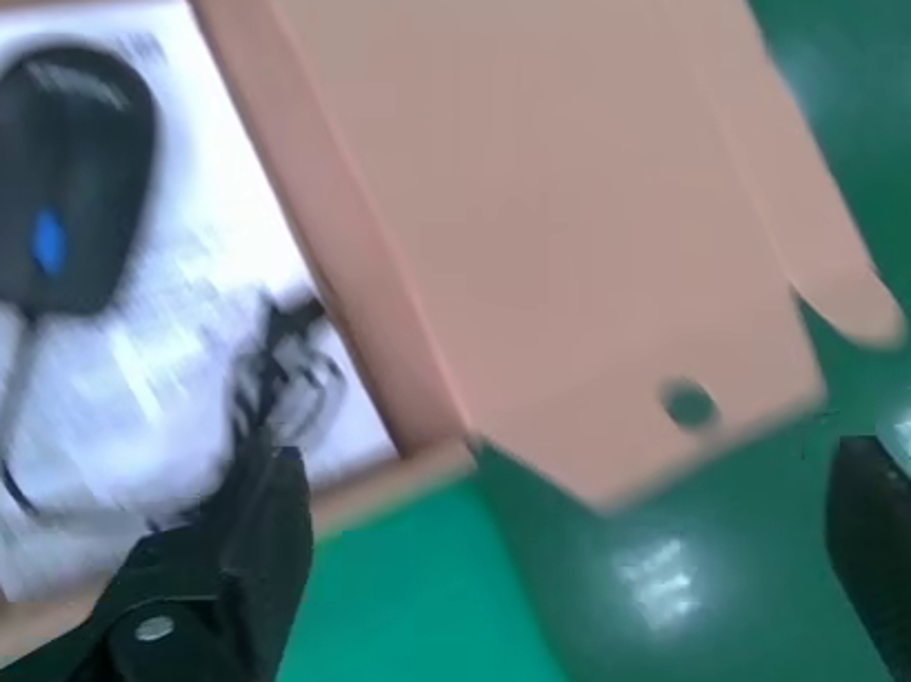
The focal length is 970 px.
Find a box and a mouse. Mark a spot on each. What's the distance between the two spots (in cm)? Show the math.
Box: at (563, 203), depth: about 39.4 cm
Mouse: at (61, 163), depth: about 33.5 cm
Gap across the image: about 17.8 cm
Depth gap = 39.4 - 33.5 = 5.9 cm
Straight-line distance = sqrt(gap across the image^2 + depth gap^2) = sqrt(17.8^2 + 5.9^2) = 18.8 cm
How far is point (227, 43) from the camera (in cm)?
38.5
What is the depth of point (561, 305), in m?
0.384
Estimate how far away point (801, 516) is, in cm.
48.8
